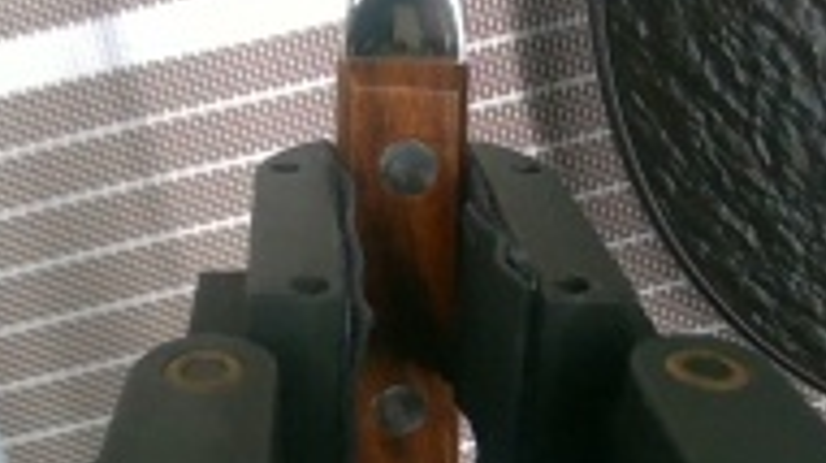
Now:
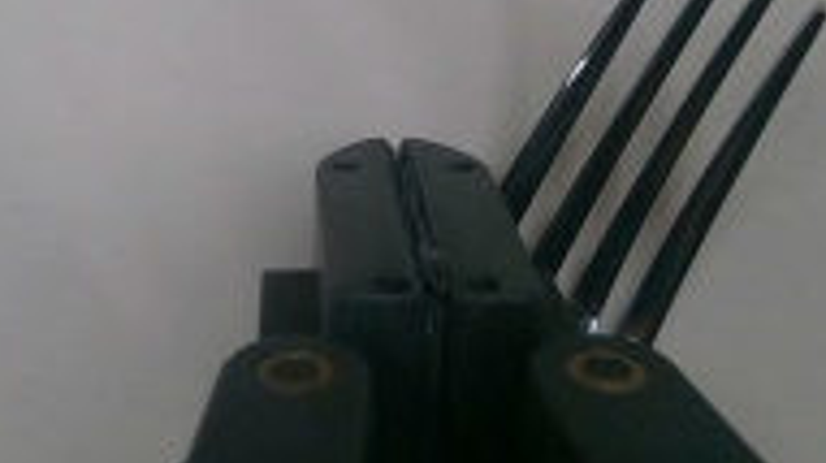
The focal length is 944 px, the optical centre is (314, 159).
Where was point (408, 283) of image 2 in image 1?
on the gripper
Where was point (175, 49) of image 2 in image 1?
out of view
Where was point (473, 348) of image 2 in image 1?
on the gripper
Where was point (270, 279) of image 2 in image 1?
on the gripper
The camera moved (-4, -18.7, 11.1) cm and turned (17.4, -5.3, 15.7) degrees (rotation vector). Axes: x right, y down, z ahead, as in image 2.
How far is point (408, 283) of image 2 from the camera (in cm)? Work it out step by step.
In image 1: it moves with the camera, so can't triangulate
Depth by eye ≈ 7.6 cm
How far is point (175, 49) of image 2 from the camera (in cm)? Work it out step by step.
In image 1: out of view, so can't triangulate
Depth by eye ≈ 11.9 cm
